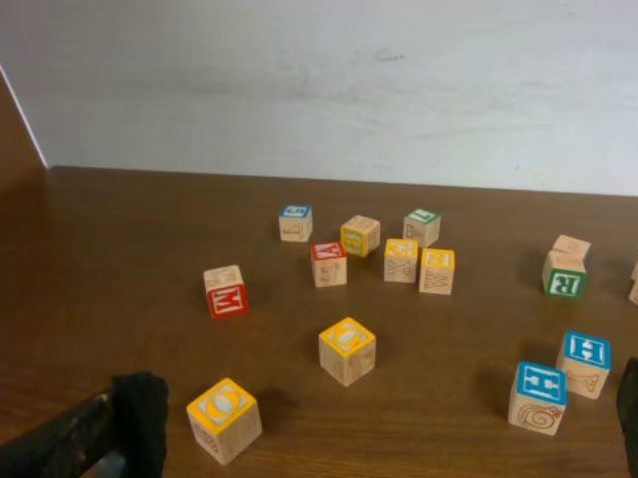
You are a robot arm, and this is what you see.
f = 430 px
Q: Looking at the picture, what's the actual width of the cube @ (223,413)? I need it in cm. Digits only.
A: 4.0
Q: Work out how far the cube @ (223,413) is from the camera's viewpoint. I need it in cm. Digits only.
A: 25.0
